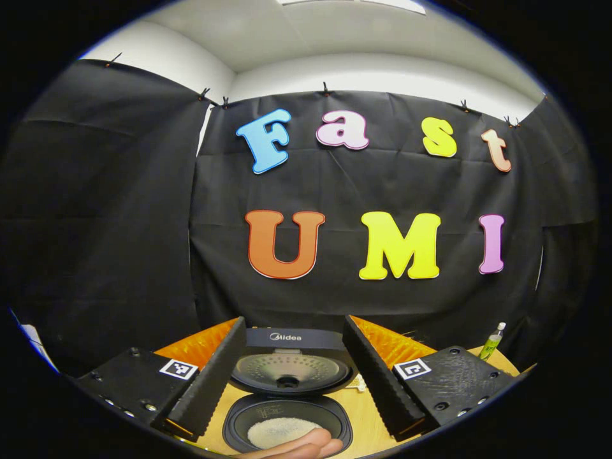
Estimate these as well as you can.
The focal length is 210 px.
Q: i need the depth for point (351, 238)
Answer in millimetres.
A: From the lens, point (351, 238) is about 775mm away.
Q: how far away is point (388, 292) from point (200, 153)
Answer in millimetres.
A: The distance of point (200, 153) from point (388, 292) is about 1100mm.
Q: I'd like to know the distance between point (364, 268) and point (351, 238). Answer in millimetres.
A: The straight-line distance between point (364, 268) and point (351, 238) is 145mm.
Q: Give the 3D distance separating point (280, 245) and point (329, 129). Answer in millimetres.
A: From point (280, 245) to point (329, 129) it is 610mm.
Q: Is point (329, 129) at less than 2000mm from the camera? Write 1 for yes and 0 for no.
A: 1
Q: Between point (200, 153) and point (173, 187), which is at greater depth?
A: Out of point (200, 153) and point (173, 187), the one further from the camera is point (200, 153).
